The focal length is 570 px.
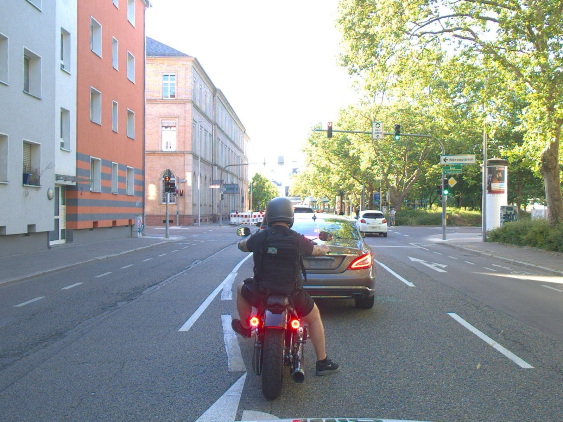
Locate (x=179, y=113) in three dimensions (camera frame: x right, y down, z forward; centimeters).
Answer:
(-860, -785, 4856)

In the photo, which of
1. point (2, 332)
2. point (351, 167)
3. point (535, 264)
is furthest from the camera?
point (351, 167)

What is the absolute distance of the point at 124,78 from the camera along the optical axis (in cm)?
2790

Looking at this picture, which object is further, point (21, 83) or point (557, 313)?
point (21, 83)

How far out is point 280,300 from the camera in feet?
15.1

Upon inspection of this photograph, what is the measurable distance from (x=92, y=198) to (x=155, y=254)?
5.00 meters

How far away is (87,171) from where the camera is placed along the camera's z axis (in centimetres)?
2321

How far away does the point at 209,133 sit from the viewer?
58.5m

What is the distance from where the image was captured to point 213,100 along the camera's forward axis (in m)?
60.7

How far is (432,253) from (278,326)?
17.5 meters

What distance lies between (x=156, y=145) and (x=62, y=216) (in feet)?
89.9

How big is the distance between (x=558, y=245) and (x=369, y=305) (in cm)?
1349

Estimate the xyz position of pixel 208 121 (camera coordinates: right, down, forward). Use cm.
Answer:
(-732, -860, 5749)

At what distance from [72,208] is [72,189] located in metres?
0.68

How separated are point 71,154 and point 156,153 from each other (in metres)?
27.0

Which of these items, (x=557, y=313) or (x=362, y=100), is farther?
(x=362, y=100)

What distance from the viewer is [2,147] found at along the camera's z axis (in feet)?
55.4

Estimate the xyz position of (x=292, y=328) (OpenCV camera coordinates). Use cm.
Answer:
(8, 86, 436)

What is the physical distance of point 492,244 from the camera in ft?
77.9

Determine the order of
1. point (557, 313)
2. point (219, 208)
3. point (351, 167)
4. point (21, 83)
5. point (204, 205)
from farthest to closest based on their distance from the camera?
1. point (351, 167)
2. point (219, 208)
3. point (204, 205)
4. point (21, 83)
5. point (557, 313)

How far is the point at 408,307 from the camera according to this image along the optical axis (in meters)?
8.93

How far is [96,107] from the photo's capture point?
24.8 m
